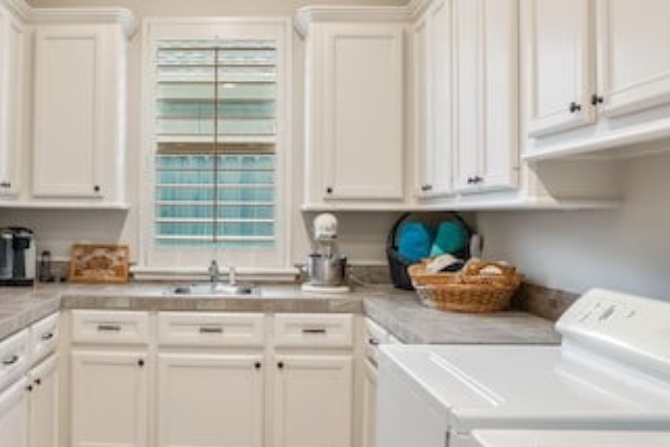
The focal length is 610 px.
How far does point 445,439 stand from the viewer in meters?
1.34

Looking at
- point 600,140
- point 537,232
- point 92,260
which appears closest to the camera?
point 600,140

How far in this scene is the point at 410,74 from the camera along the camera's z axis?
11.2 ft

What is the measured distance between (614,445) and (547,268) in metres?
1.56

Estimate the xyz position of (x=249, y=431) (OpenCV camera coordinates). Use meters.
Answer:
(-0.43, 0.99, 2.94)

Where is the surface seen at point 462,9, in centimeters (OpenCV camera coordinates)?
(51, -91, 276)

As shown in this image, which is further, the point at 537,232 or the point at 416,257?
the point at 416,257

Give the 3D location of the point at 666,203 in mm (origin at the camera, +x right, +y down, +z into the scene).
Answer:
(923, -60, 2003)

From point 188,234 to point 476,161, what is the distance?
1726mm

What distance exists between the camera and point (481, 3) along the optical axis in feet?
8.37

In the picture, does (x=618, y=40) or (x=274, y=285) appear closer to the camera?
(x=618, y=40)

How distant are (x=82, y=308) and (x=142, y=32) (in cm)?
167

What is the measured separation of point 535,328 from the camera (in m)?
2.34

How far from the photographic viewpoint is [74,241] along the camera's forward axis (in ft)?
11.1

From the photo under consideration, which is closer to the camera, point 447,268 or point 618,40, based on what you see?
point 618,40

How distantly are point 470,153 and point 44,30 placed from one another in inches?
89.1

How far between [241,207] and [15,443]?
183 cm

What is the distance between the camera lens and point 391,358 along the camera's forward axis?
1.74 metres

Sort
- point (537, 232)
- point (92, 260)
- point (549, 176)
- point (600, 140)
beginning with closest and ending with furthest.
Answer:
point (600, 140) → point (549, 176) → point (537, 232) → point (92, 260)

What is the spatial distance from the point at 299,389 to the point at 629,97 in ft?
6.33

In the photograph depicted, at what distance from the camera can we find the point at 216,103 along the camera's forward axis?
3572 millimetres

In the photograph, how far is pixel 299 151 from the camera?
12.0 ft

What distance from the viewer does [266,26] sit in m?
3.59
